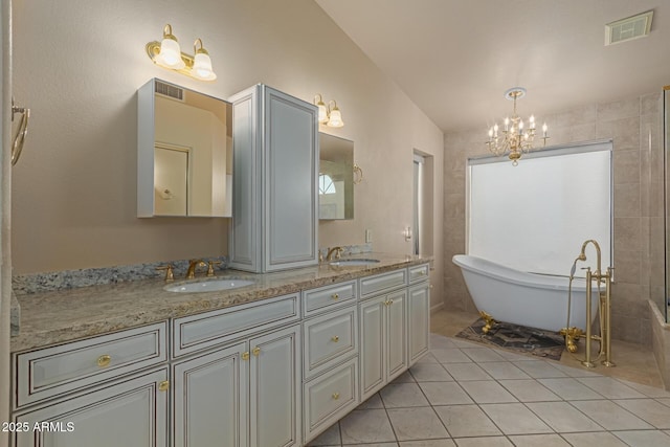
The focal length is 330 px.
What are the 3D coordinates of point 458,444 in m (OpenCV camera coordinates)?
(0.67, 1.20, 1.80)

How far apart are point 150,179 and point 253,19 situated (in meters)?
1.33

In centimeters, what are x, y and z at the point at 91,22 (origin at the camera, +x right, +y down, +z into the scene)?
(-110, -90, 149)

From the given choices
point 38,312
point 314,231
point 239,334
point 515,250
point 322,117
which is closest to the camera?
point 38,312

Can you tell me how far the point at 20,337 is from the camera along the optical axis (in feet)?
2.73

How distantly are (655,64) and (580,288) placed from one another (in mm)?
1965

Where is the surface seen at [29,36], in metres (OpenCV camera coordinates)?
(-1.23, -0.75, 1.33)

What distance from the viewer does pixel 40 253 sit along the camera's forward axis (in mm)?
1348

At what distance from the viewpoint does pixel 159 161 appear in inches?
64.0

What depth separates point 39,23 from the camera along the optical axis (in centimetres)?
135

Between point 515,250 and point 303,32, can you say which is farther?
point 515,250

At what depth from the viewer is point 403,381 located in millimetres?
2500

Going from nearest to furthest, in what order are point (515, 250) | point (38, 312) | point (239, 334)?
point (38, 312) → point (239, 334) → point (515, 250)

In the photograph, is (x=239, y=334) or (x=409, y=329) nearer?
(x=239, y=334)

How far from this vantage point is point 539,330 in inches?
140

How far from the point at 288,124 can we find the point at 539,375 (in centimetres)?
269

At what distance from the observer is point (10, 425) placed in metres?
0.83

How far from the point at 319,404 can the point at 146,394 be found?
36.8 inches

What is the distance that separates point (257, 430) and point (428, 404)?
127cm

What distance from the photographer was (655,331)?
2805 millimetres

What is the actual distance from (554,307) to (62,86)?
3.88 m

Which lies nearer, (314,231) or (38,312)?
(38,312)

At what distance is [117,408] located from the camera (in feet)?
3.35
